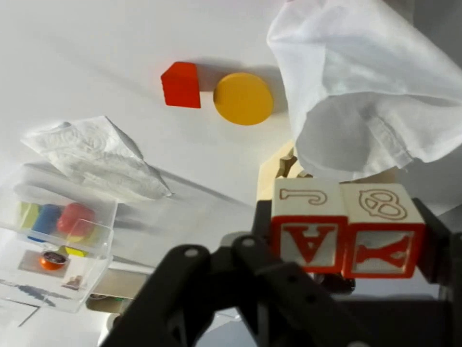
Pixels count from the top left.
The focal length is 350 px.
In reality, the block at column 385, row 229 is 3.0 centimetres wide.
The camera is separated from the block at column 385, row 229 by 13.9 centimetres.
